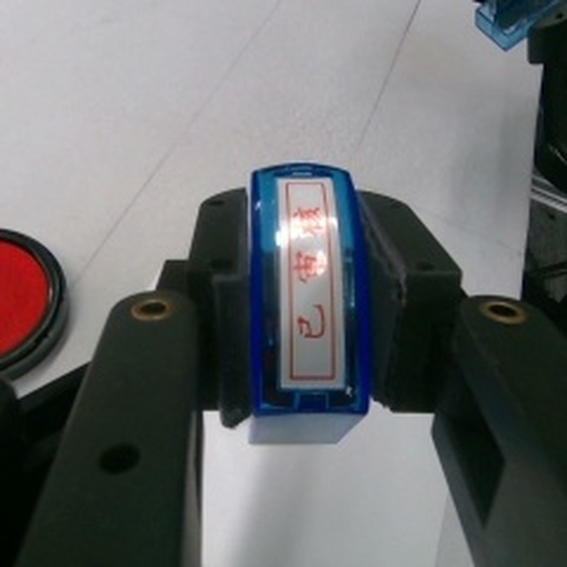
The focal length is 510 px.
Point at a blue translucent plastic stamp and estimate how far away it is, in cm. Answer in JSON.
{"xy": [310, 350], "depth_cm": 9.3}
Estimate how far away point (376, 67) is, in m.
0.346
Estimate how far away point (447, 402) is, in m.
0.084
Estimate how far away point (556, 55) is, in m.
0.227
